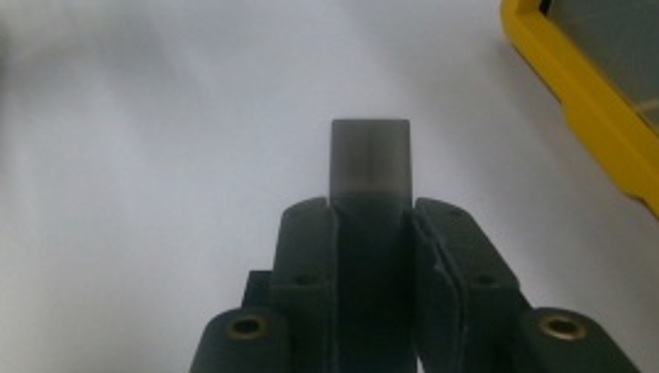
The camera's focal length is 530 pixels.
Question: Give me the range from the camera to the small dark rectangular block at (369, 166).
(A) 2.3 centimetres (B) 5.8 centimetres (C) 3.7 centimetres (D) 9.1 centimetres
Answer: (D)

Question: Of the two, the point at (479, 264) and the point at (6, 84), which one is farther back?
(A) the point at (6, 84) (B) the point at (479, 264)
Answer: (A)

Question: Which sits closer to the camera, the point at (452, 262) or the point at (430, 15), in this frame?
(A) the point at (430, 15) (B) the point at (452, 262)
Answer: (B)

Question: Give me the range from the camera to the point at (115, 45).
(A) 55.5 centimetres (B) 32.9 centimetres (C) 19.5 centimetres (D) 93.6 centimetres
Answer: (B)

